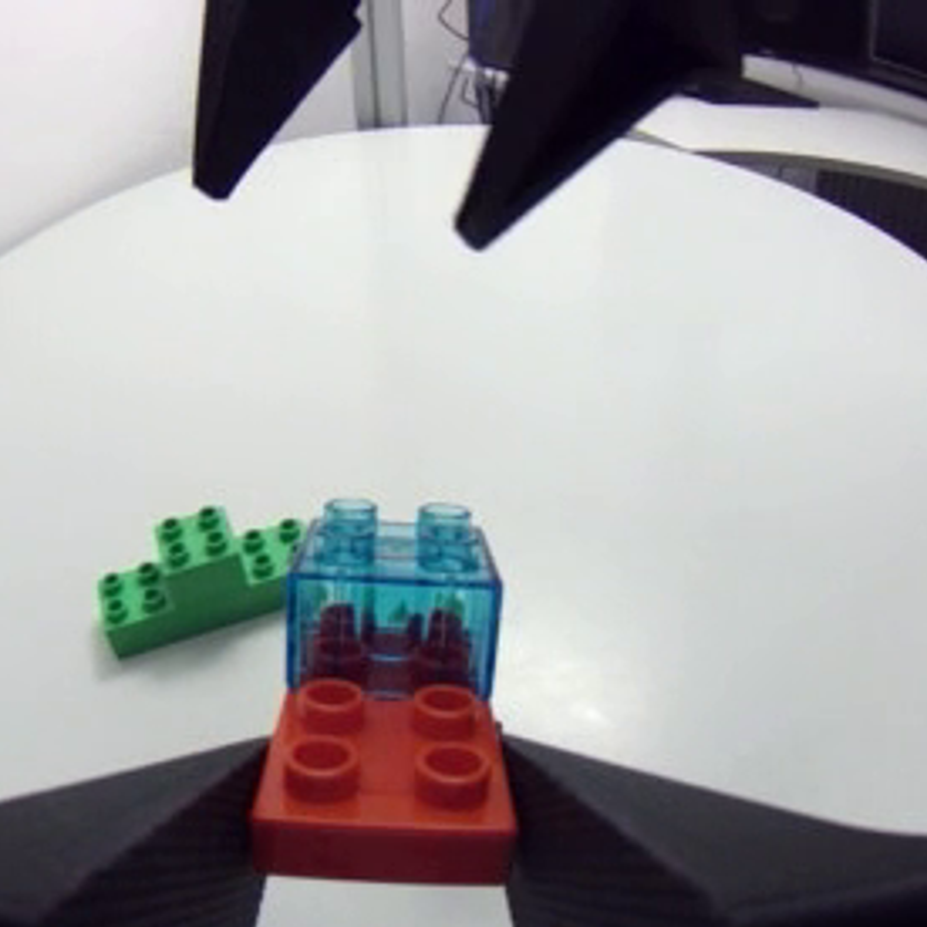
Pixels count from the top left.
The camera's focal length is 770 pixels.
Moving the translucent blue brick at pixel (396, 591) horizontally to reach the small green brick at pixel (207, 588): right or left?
left

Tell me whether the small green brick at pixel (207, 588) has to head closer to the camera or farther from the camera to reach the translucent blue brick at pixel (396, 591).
closer

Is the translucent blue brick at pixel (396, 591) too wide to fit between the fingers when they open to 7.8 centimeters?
no

